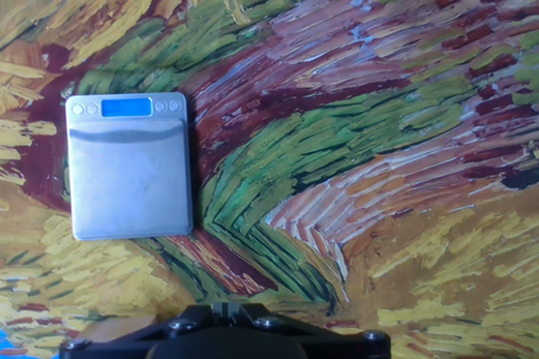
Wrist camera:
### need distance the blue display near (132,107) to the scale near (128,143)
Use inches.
Around 1.2 inches.

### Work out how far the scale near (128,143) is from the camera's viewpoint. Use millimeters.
Approximately 395 millimeters.

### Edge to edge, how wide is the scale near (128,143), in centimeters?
Probably around 10.0 centimeters.

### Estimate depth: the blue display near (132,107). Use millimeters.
I'd say 398 millimeters.

